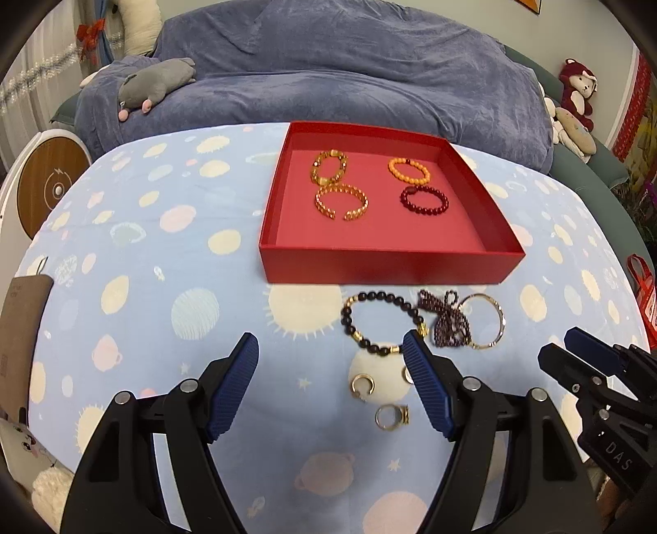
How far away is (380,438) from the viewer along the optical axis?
14.4 centimetres

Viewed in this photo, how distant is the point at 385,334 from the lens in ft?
0.637

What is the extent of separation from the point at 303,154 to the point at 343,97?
0.574 metres

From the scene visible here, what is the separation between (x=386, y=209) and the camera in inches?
11.15

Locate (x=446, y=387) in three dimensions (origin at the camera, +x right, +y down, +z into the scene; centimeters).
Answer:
(4.0, 4.1, 7.3)

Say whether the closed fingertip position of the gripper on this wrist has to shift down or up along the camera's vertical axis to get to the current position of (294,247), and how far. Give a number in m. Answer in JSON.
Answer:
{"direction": "up", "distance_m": 0.049}

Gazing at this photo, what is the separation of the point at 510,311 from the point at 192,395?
276mm

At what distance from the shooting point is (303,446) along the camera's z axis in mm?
139

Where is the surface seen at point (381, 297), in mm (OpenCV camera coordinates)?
(44, 26, 209)

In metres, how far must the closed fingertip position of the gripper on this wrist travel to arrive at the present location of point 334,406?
0.068

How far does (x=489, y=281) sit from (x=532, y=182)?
0.404m

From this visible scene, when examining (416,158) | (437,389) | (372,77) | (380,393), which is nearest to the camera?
(437,389)

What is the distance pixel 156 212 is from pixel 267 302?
7.98 inches

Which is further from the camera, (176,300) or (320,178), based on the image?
(320,178)

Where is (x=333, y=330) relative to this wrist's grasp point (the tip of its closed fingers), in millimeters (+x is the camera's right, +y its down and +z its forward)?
(4, 15, 63)

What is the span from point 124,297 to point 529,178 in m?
0.739

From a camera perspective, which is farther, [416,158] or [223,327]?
[416,158]

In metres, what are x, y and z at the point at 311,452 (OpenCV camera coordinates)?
(-0.012, 0.125, 0.137)

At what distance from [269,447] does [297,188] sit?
268 mm

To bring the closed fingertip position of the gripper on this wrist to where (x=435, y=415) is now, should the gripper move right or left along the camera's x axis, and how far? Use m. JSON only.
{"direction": "right", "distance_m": 0.038}

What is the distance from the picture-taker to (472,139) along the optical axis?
0.779 meters

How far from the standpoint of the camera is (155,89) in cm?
64.0

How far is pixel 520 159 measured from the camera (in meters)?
0.813

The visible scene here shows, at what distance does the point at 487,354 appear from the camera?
18.4 centimetres

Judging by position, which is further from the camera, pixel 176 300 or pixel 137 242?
pixel 137 242

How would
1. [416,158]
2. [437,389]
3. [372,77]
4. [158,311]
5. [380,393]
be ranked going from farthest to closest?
[372,77]
[416,158]
[158,311]
[380,393]
[437,389]

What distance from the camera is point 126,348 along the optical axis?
0.527 feet
